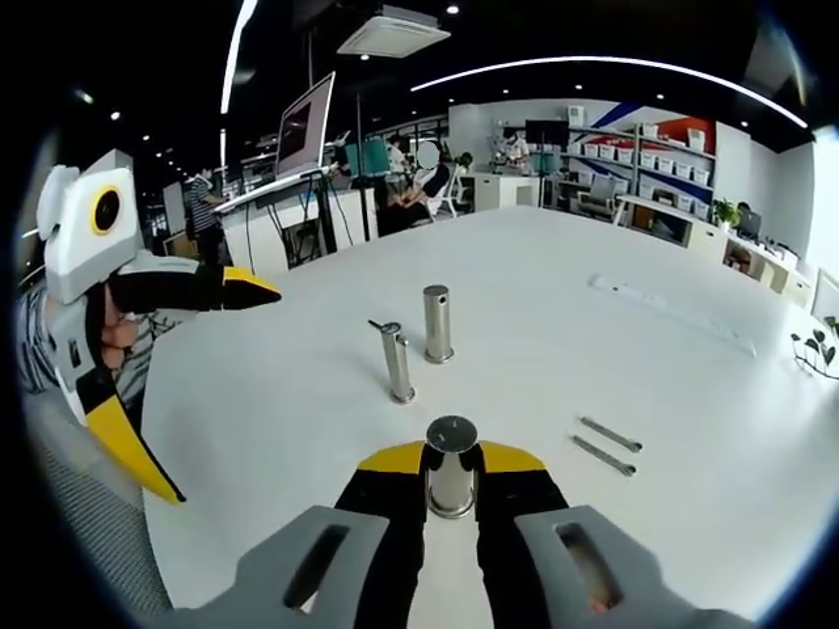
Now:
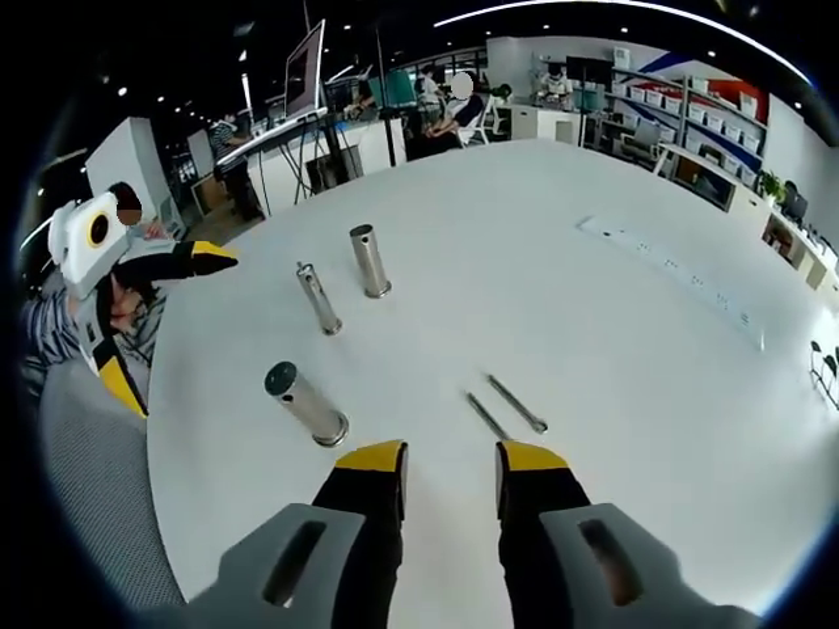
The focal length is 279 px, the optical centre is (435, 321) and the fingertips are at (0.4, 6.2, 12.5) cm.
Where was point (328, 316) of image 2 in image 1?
[403, 383]
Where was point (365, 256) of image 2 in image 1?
[437, 318]
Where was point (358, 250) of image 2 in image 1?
[431, 312]
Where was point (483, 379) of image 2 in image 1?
[578, 422]
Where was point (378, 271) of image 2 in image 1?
[445, 336]
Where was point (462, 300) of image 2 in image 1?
[528, 358]
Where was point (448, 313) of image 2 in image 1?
[522, 371]
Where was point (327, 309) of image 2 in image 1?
[403, 375]
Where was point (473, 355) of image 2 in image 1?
[562, 404]
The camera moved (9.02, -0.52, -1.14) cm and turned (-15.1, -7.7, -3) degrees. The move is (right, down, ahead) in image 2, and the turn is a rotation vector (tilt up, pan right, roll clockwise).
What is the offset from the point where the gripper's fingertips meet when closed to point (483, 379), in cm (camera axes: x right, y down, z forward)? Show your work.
Same point in image 1: (578, 422)
Lens distortion: too large to triangulate
Depth ≈ 18.1 cm
Right of the camera = (x − centre x) × depth ÷ focal length = (483 − 435) × 18.1 ÷ 279 = 3.1 cm
Down from the camera = (y − centre y) × depth ÷ focal length = (379 − 321) × 18.1 ÷ 279 = 3.8 cm
From the fingertips = (right, down, depth) − fingertips = (3.1, 3.8, 18.1) − (0.4, 6.2, 12.5) = (2.7, -2.4, 5.6) cm
Would closing now pinch that exact spot? no
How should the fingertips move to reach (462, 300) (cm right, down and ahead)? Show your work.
Same point in image 1: (528, 358)
Lens distortion: small
With the camera's turn undone = (528, 358) rotated by (15.1, 7.7, 3) degrees = (572, 290)
Disparity in x = 572 − 462 = 110 px
Pixels from centre = 572 − 435 = 137 px
Depth = (focal length × move right − pixels from centre × move ahead) ÷ disparity = (279 × 9.02 − 137 × (-1.14)) ÷ 110 = (2516.58 − (-156.18)) ÷ 110 = 2672.76 ÷ 110 = 24.3 cm
Right of the camera = (x − centre x) × depth ÷ focal length = (462 − 435) × 24.3 ÷ 279 = 2.4 cm
Down from the camera = (y − centre y) × depth ÷ focal length = (300 − 321) × 24.3 ÷ 279 = -1.8 cm
From the fingertips = (right, down, depth) − fingertips = (2.4, -1.8, 24.3) − (0.4, 6.2, 12.5) = (2.0, -8.0, 11.8) cm
Would closing now pinch that exact spot? no
